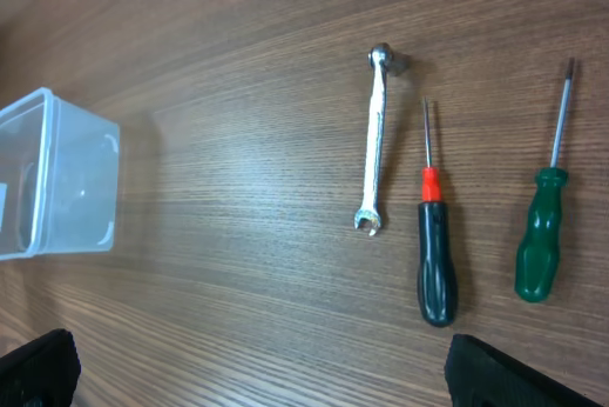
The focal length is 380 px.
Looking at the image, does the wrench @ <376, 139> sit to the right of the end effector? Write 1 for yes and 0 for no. 1
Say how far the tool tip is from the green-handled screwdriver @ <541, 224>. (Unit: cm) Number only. 18.8
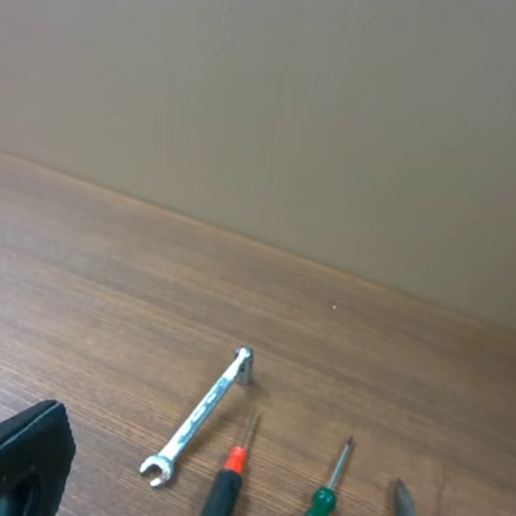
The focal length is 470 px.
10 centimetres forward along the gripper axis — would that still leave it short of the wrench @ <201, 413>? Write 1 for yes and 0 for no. 1
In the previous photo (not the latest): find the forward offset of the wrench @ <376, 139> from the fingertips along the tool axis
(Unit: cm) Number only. 18.7
